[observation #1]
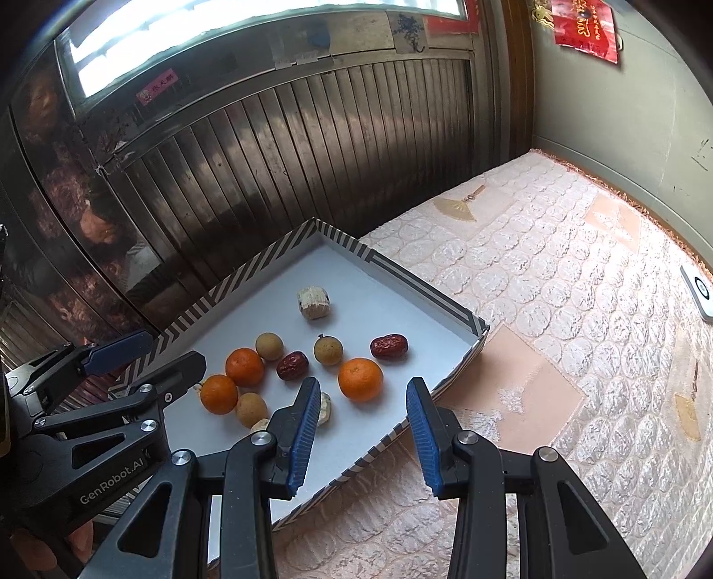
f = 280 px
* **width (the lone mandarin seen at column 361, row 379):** 32 mm
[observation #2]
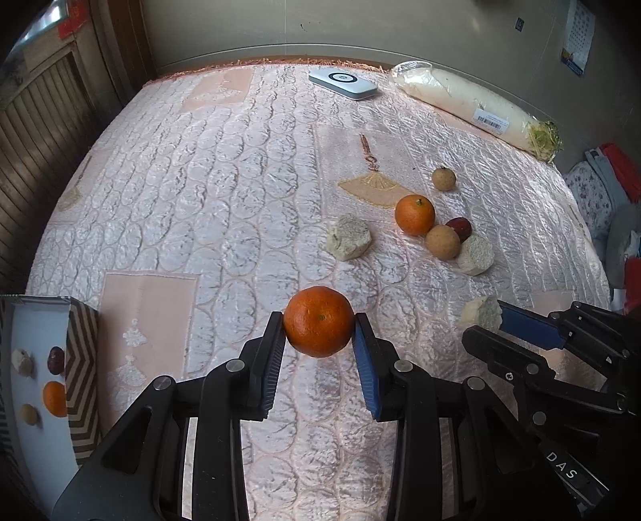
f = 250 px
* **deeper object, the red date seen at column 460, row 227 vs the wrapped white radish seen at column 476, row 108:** the wrapped white radish
